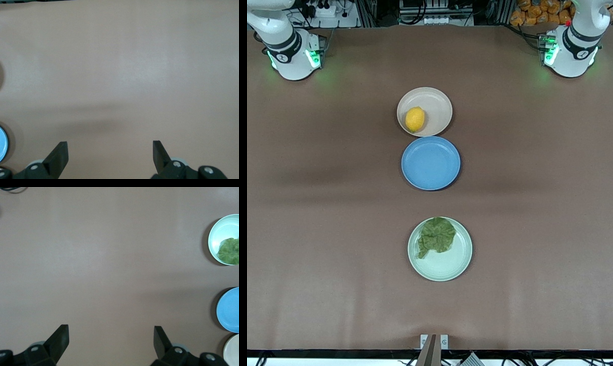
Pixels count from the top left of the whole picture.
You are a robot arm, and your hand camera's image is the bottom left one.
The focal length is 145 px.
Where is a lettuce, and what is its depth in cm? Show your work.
Pixel: (229, 250)
Edge pixels: (227, 239), (227, 263)
Size in the image = 263 - 239 = 24 px
True size ≈ 10.1 cm
Depth = focal length × true size / size in the image = 145 × 10.1 / 24 = 61.0 cm
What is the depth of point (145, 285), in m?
0.618
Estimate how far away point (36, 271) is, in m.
0.625
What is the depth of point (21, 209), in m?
0.604
